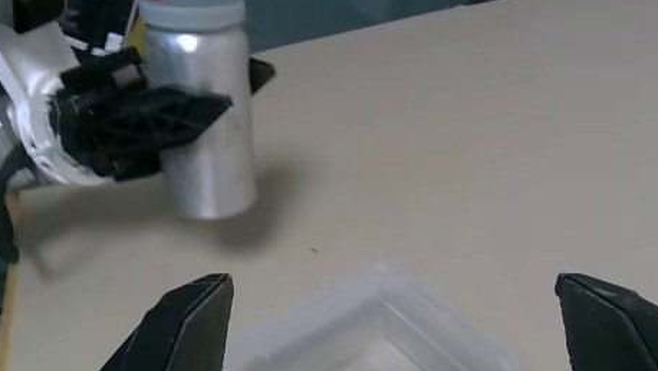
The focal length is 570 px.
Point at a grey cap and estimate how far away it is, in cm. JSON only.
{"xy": [171, 9], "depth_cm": 29.1}
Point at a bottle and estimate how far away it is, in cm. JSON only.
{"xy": [196, 45], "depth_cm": 30.0}
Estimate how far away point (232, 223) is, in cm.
43.4
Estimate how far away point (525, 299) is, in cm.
33.6
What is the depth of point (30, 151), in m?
0.343
